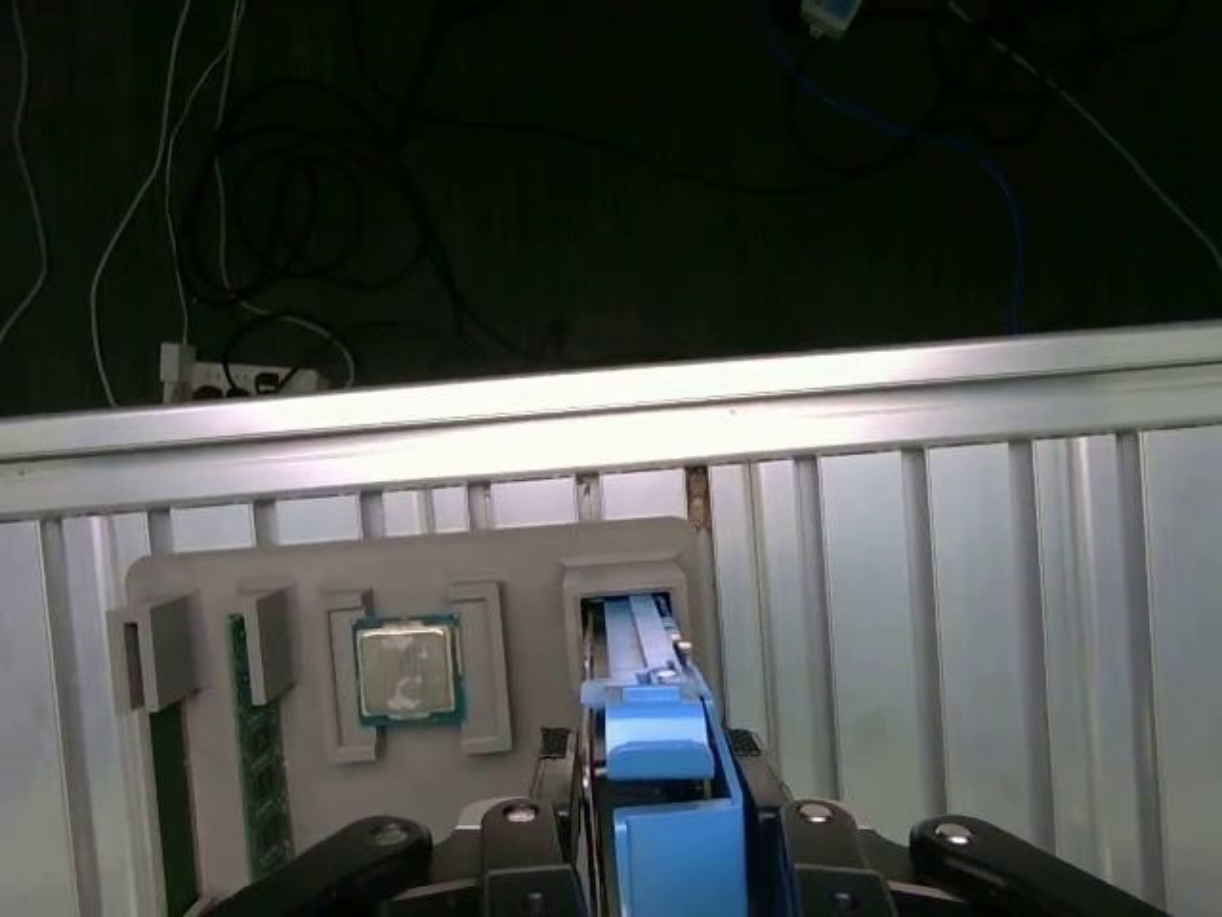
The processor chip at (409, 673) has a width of 3 centimeters.
